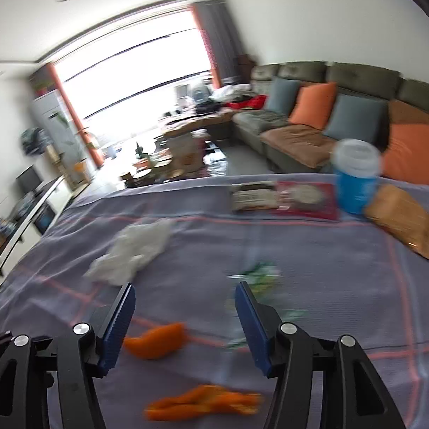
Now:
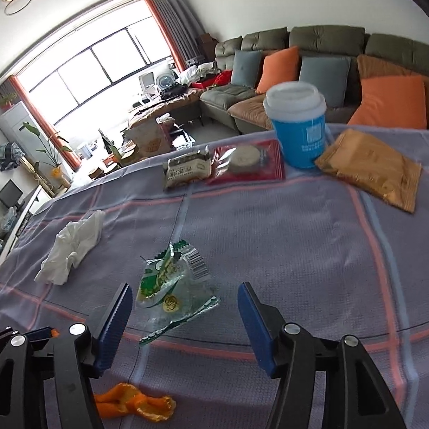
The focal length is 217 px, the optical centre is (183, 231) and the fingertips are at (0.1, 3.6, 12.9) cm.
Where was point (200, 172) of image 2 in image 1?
[268, 202]
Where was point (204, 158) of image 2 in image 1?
[269, 190]
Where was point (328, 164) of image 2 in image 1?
[373, 213]
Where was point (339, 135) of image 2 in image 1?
[380, 188]
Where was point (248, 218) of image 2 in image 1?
[313, 250]
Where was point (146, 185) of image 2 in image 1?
[212, 203]
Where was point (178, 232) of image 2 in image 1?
[252, 253]
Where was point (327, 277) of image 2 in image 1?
[370, 302]
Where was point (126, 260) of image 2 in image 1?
[200, 272]
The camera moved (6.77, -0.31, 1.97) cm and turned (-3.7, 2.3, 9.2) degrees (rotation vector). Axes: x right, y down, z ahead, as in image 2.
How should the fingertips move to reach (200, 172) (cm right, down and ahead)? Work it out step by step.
Match in image 1: (268, 202)
Lens distortion: too large to triangulate
Depth ≈ 23.1 cm
Right of the camera = (x - centre x) * depth / focal length = (200 - 183) * 23.1 / 217 = 1.8 cm
Down from the camera = (y - centre y) * depth / focal length = (172 - 231) * 23.1 / 217 = -6.3 cm
Offset = (right, down, depth) - fingertips = (1.8, -6.3, 23.1) - (0.1, 3.6, 12.9) = (1.7, -9.9, 10.2) cm
Between the fingers? no
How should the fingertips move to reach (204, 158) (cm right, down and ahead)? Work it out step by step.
Match in image 1: (269, 190)
Lens distortion: too large to triangulate
Depth ≈ 24.1 cm
Right of the camera ≈ 2.4 cm
Down from the camera ≈ -8.4 cm
Offset = (right, down, depth) - fingertips = (2.4, -8.4, 24.1) - (0.1, 3.6, 12.9) = (2.3, -12.0, 11.2) cm
Between the fingers? no
